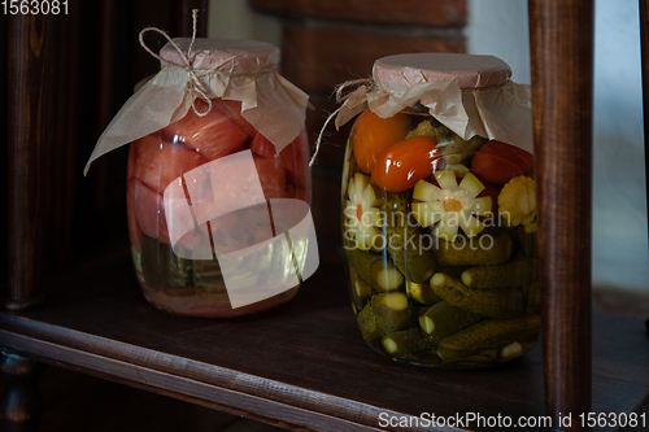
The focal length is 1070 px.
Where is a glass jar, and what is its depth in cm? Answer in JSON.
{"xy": [440, 218], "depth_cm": 79.9}
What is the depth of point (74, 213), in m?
1.075
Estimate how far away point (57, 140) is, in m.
1.032
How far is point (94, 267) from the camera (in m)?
1.063
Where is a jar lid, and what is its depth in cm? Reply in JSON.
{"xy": [441, 69], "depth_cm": 79.5}
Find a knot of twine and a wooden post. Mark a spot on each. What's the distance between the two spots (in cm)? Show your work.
Knot of twine: pixel (188, 65), depth ≈ 88.6 cm
Wooden post: pixel (26, 155), depth ≈ 92.3 cm
Difference across the image ≈ 16.1 cm
Depth difference = 92.3 - 88.6 = 3.7 cm
Distance = sqrt(difference across the image^2 + depth difference^2) = sqrt(16.1^2 + 3.7^2) = 16.5 cm
